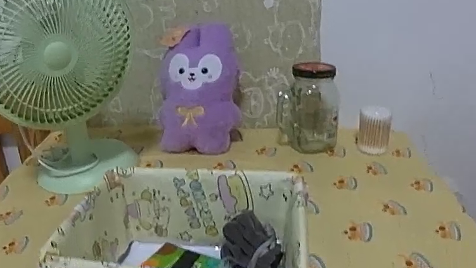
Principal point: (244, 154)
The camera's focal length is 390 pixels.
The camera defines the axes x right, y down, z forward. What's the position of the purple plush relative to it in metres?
[-0.070, -0.106, 0.621]

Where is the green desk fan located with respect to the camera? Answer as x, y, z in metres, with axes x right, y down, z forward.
[-0.222, -0.117, 0.420]

